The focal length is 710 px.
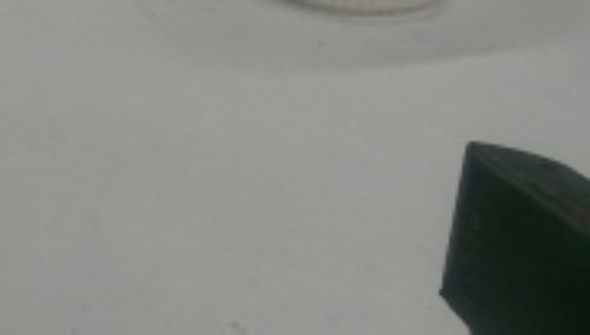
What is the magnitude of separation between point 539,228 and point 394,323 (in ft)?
0.349

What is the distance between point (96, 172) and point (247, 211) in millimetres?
49

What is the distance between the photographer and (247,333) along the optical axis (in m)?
0.180

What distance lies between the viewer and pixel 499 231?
0.103m

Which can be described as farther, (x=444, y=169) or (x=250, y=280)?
(x=444, y=169)

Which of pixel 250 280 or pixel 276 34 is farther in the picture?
pixel 276 34

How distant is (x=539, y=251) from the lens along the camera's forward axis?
0.315 feet

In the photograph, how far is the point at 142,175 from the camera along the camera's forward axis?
222mm

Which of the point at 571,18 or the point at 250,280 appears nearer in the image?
the point at 250,280

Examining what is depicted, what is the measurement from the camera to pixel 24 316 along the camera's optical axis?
164 millimetres

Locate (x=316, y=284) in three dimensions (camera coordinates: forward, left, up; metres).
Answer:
(0.201, -0.005, -0.033)

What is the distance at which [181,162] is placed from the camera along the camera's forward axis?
232mm

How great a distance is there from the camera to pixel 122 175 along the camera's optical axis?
0.719 feet

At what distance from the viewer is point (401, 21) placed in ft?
1.218

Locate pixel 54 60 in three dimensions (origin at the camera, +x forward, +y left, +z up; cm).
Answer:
(26.6, 9.2, 4.1)

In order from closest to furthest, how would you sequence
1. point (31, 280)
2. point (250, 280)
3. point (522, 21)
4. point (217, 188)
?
point (31, 280) < point (250, 280) < point (217, 188) < point (522, 21)

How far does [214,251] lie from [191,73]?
103 mm

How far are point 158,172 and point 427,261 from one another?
0.286 ft

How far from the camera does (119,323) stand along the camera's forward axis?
0.560 feet

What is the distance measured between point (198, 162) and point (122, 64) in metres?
0.067

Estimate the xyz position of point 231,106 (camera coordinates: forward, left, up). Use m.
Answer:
(0.269, 0.025, 0.022)

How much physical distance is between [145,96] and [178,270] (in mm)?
91

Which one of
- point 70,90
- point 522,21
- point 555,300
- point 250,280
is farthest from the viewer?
point 522,21
